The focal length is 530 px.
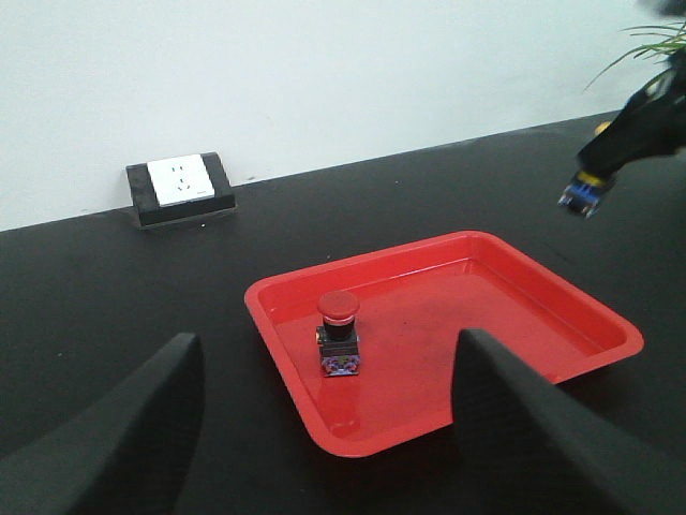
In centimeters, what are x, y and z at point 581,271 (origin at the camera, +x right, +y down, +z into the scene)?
(30.8, 4.7, 66.0)

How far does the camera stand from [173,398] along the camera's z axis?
0.096m

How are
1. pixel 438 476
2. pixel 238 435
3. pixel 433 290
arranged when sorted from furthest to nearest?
pixel 433 290
pixel 238 435
pixel 438 476

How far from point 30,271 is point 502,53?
93.3cm

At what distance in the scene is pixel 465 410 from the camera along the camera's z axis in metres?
0.112

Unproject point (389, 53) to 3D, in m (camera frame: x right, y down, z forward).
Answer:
(0.105, -0.330, 0.970)

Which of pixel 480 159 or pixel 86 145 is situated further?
pixel 480 159

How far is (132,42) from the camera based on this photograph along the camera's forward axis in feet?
2.560

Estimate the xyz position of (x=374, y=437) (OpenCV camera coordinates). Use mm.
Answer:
(32, 154, 403)

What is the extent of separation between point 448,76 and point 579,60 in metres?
0.350

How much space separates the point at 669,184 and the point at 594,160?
572 mm

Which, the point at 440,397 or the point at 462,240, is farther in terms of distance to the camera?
the point at 462,240

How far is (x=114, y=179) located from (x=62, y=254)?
6.44 inches

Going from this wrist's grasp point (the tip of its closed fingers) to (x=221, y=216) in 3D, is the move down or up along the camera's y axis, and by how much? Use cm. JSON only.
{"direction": "up", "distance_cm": 5.8}

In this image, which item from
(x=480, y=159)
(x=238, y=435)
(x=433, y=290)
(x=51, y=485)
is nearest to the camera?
(x=51, y=485)

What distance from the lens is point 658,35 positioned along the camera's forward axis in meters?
1.220

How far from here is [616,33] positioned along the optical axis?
1192mm

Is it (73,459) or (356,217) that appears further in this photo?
(356,217)

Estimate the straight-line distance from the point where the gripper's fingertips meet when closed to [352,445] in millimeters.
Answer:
303

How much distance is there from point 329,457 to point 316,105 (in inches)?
26.23

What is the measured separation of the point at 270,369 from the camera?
1.687ft

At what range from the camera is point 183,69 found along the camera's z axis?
2.713 feet

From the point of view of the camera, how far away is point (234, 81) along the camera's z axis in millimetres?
868

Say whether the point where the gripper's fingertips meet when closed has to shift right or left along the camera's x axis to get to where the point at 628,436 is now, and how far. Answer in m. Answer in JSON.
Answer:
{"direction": "right", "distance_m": 0.042}

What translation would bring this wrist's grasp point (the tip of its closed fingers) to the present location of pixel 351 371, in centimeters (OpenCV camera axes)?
(1.8, 9.9, 37.8)

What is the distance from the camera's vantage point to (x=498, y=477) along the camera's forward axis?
0.315 ft

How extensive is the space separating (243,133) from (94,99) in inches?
9.29
